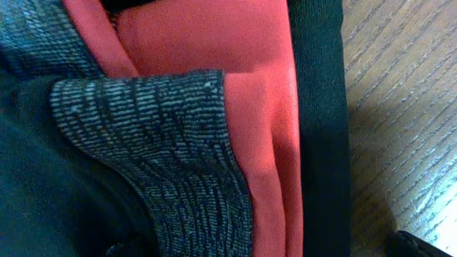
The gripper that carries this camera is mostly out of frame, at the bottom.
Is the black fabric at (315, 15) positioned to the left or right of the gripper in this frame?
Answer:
Right, that's it.
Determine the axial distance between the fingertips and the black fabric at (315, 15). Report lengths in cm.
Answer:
About 2.4 centimetres along the axis.
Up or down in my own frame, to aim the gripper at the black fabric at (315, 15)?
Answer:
You'd move up.
